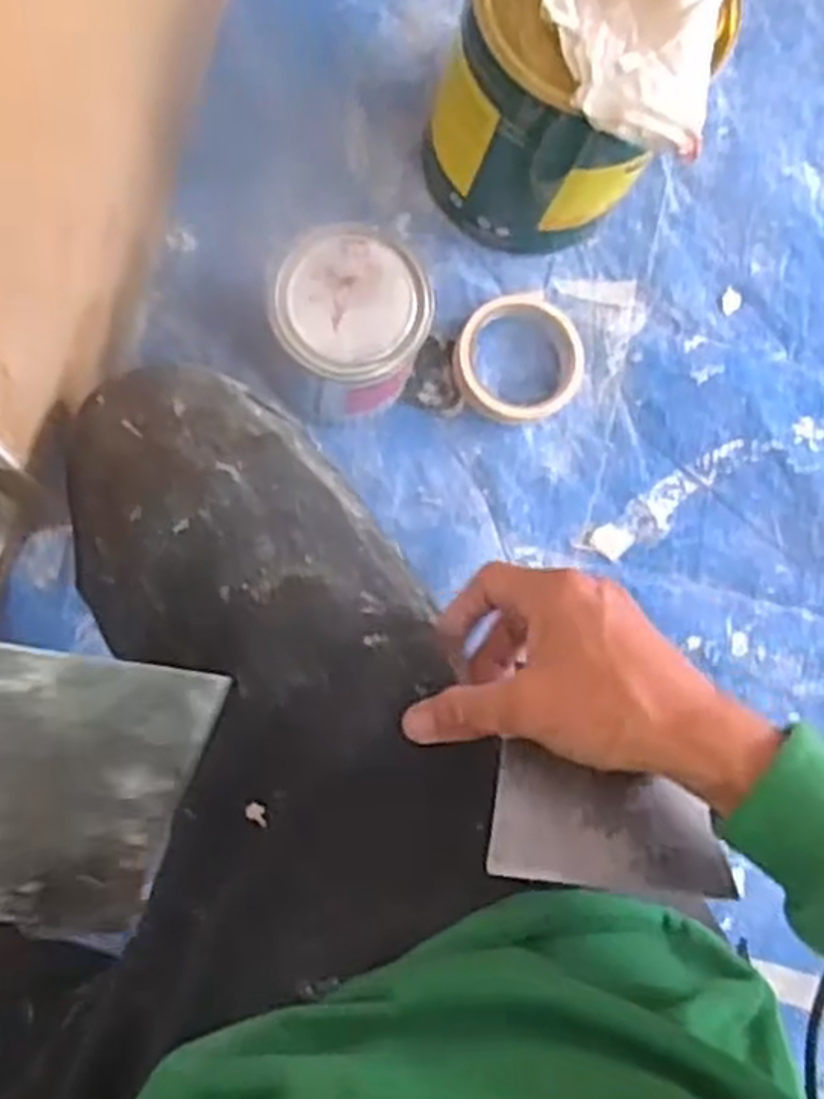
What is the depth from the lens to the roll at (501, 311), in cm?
77.2
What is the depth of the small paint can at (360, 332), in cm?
71.5
